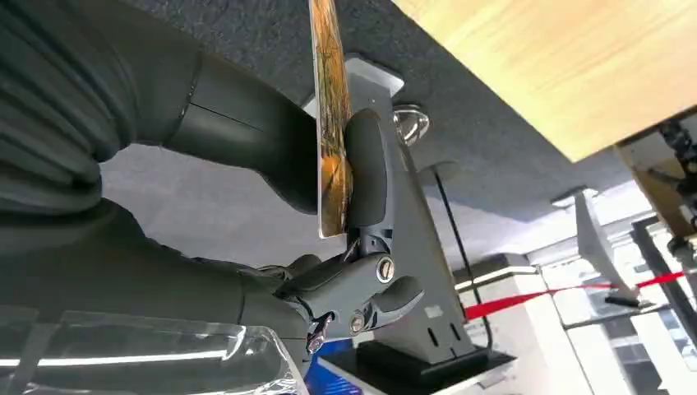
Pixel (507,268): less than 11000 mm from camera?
Yep.
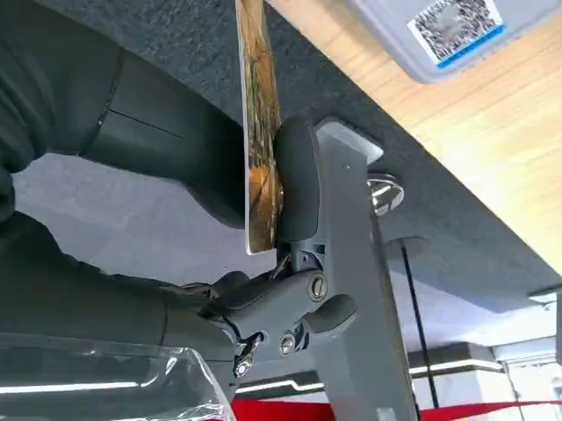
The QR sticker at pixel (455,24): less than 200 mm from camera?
Yep.
